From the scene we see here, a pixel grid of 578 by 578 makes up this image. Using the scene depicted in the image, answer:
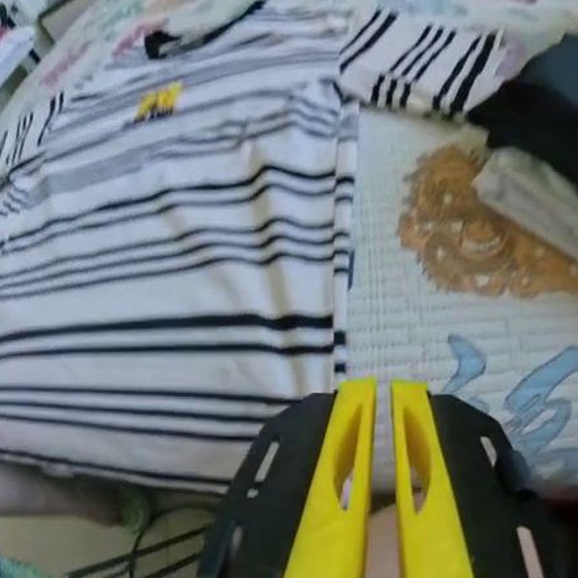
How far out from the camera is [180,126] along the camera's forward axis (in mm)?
523

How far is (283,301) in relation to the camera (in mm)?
347

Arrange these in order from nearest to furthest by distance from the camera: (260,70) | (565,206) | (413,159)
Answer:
(565,206) < (413,159) < (260,70)

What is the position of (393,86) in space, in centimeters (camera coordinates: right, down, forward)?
(11.6, -26.9, 44.5)

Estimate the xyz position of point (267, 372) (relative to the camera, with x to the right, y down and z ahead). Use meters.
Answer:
(-0.020, 0.072, 0.324)

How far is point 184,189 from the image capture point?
450 mm

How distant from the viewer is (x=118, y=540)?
0.858m

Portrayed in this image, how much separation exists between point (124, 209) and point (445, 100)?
0.419 meters

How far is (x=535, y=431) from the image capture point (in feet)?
0.801

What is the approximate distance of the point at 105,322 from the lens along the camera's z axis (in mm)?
400

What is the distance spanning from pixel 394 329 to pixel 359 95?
12.90 inches

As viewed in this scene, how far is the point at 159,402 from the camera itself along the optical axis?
354 millimetres

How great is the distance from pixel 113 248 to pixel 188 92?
285 mm

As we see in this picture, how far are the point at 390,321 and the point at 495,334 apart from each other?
93 mm

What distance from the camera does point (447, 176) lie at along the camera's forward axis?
36.9cm

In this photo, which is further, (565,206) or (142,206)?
(142,206)

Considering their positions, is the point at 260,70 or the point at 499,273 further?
the point at 260,70

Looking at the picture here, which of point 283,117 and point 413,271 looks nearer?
point 413,271

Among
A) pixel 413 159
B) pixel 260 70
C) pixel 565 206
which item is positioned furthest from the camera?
pixel 260 70

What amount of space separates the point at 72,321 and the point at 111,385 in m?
0.103

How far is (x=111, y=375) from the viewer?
0.378m

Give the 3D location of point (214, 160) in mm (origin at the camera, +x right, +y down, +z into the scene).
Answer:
(-95, -159, 462)

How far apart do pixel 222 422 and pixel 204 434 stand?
2.6 cm
